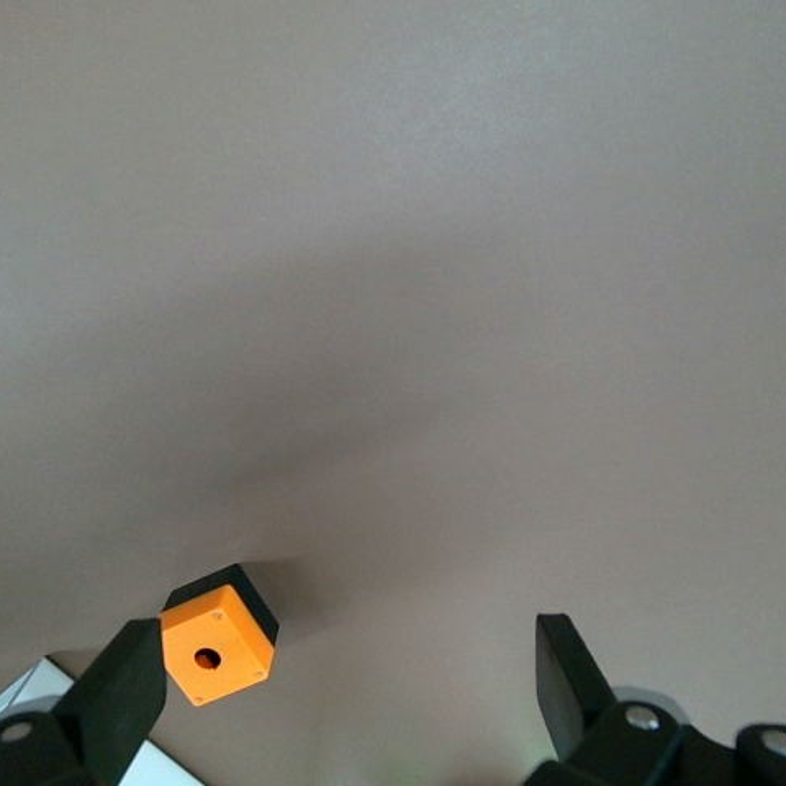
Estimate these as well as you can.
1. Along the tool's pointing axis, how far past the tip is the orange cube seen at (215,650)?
32.5 centimeters
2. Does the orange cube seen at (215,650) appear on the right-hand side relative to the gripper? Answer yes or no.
no
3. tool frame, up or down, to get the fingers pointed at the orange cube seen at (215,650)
down
